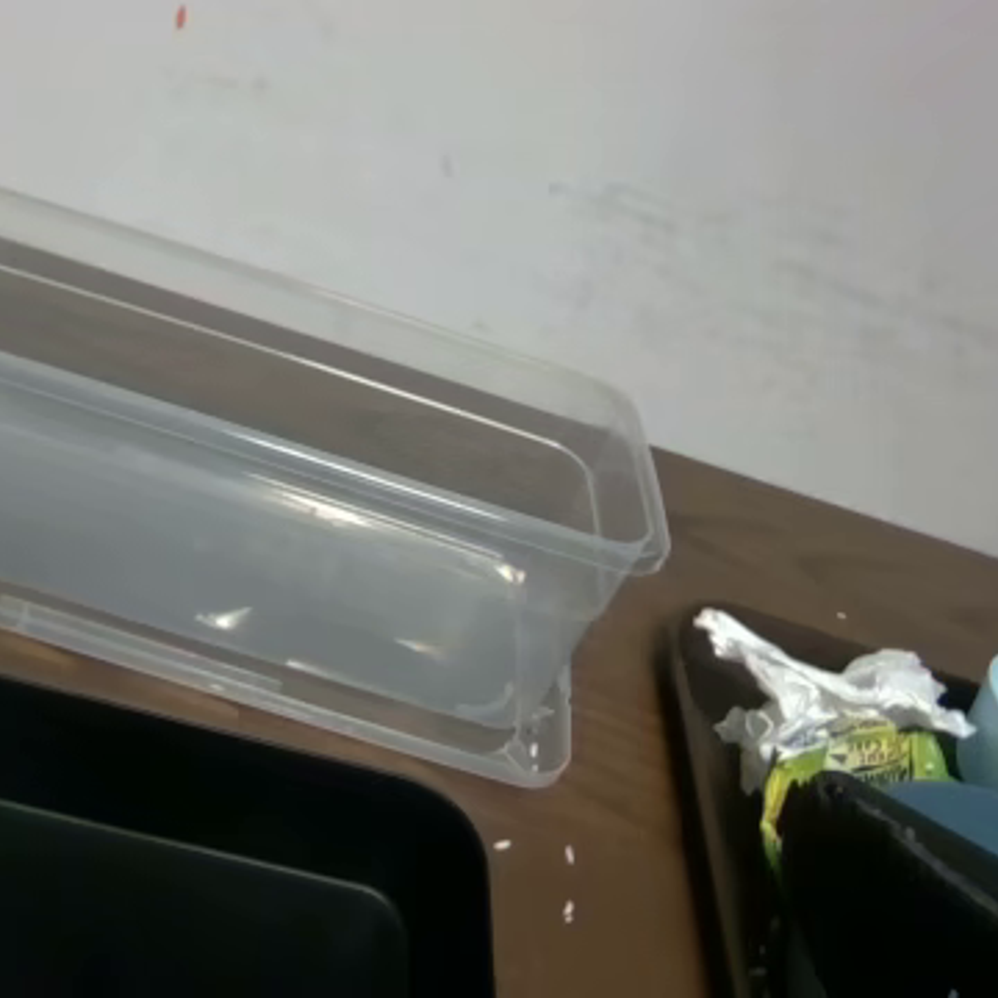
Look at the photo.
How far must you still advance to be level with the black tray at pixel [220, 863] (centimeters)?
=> approximately 12.0 cm
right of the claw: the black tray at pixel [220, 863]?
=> no
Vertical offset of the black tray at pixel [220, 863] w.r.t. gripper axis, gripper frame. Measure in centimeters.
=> down 14.1 cm
